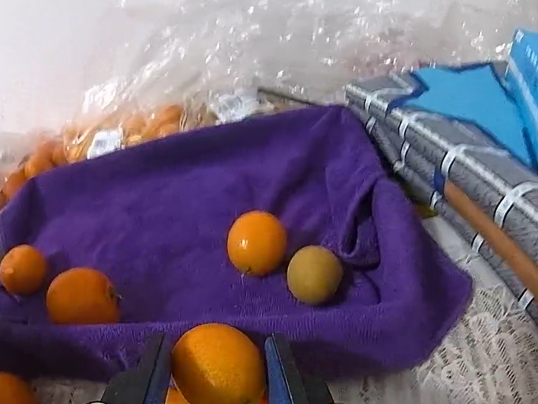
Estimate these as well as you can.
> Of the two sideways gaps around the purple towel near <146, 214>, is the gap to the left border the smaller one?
Yes.
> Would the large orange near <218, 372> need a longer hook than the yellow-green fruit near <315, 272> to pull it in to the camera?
No.
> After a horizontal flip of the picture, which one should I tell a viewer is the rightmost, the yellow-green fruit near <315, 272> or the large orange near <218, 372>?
The large orange.
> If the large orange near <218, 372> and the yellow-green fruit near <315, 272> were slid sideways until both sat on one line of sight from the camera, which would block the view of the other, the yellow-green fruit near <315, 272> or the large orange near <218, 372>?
The large orange.
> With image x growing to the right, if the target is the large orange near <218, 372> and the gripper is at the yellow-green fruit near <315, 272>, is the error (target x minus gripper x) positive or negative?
Negative.
